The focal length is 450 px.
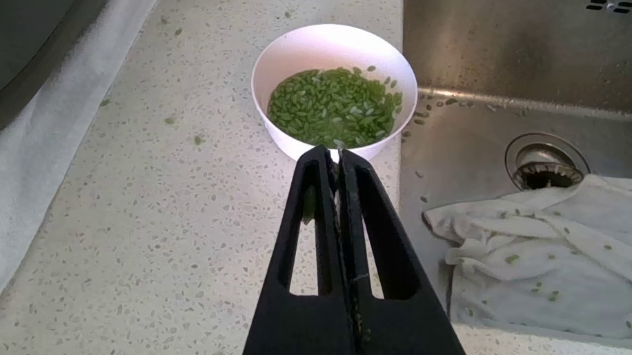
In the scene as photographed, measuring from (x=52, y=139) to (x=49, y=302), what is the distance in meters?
0.136

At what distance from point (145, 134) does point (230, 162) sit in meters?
0.079

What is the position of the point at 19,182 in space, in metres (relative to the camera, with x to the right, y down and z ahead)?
(-0.233, 0.004, 0.335)

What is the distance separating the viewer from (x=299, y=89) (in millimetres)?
371

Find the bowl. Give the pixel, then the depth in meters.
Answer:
(332, 63), 0.382 meters

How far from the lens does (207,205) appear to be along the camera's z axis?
0.341m

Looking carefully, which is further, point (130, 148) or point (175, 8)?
point (175, 8)

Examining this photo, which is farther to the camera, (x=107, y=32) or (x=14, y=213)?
(x=107, y=32)

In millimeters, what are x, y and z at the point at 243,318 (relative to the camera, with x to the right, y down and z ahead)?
(-50, 95, 298)

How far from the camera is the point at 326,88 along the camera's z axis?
372mm

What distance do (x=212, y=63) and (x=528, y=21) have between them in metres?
0.377

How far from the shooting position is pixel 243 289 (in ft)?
1.015

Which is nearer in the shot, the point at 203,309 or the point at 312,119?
the point at 203,309

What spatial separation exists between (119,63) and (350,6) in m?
0.232

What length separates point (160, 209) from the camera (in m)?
0.337

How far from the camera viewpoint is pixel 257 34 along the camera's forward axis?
0.430 meters

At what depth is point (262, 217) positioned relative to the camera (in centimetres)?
33.8

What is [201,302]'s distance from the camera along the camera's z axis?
303 millimetres

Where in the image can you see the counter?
(138, 242)

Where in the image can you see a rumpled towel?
(574,256)
